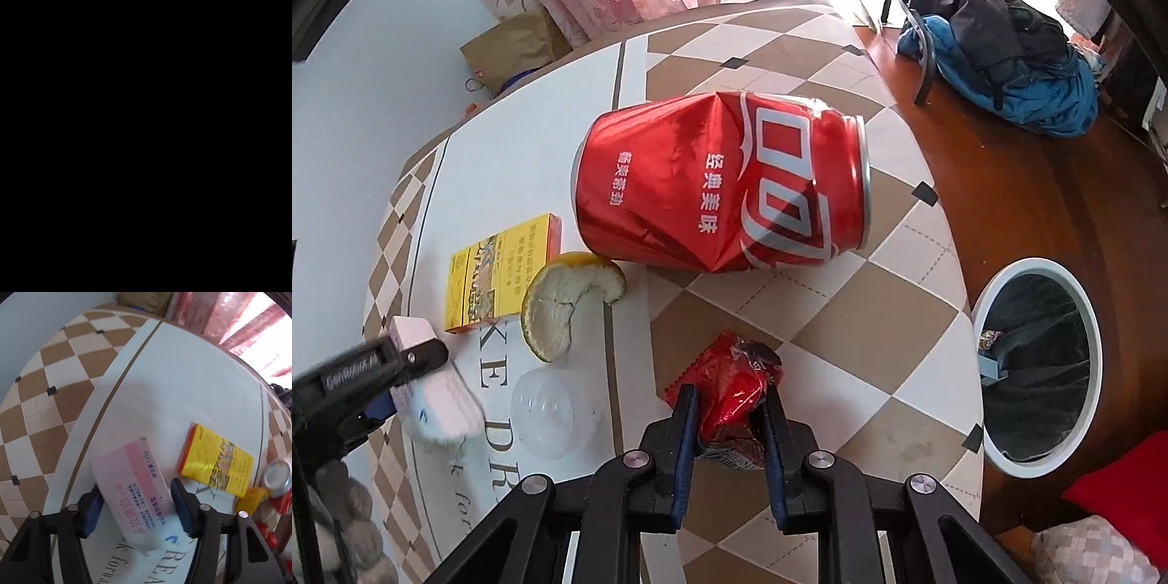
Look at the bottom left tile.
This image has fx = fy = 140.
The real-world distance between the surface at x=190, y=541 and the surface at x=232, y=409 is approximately 0.197 metres.
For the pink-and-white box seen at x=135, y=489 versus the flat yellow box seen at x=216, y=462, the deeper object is the flat yellow box.
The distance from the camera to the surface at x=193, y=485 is 0.147 metres.
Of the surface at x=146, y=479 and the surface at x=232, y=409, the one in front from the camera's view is the surface at x=146, y=479.
